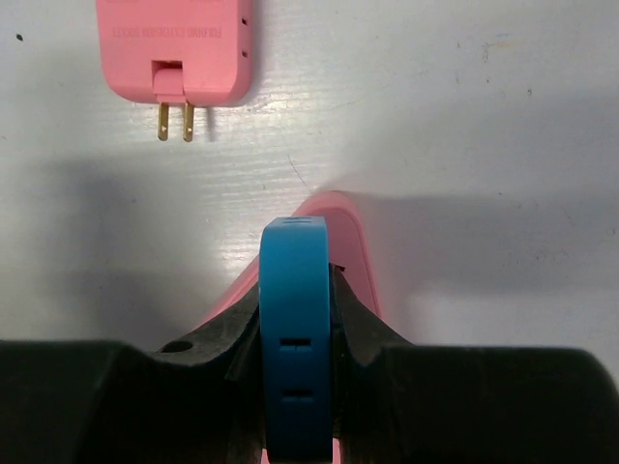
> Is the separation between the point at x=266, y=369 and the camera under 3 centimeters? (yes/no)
no
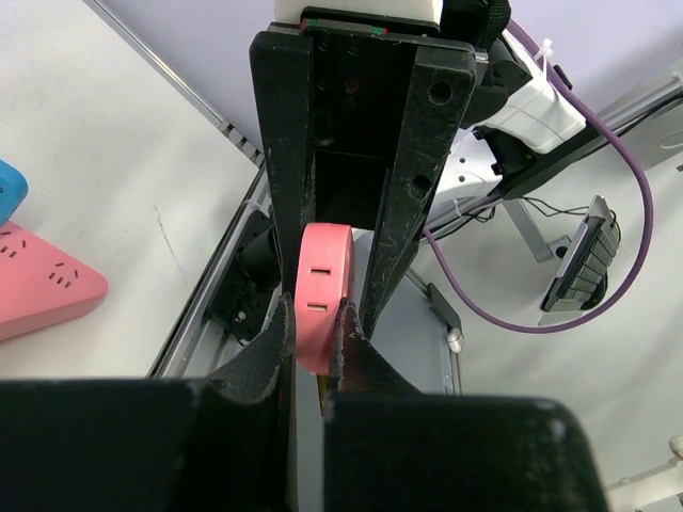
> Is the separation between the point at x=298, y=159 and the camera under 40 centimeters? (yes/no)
yes
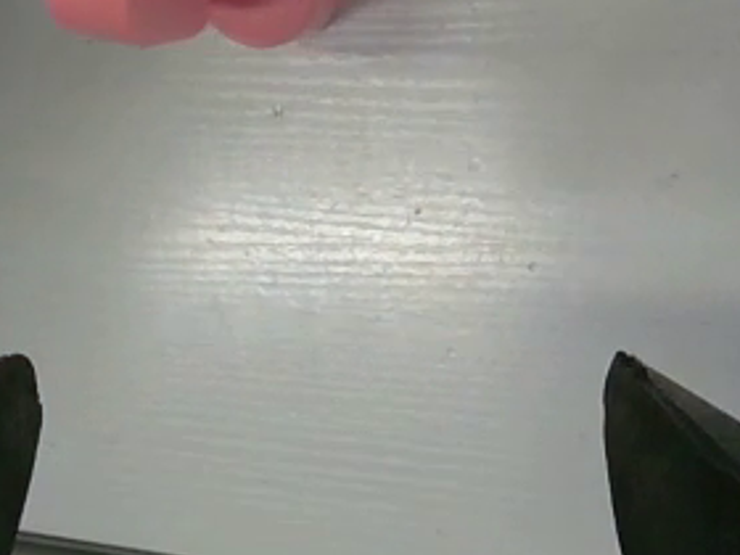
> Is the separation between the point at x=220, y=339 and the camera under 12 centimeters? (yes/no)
no
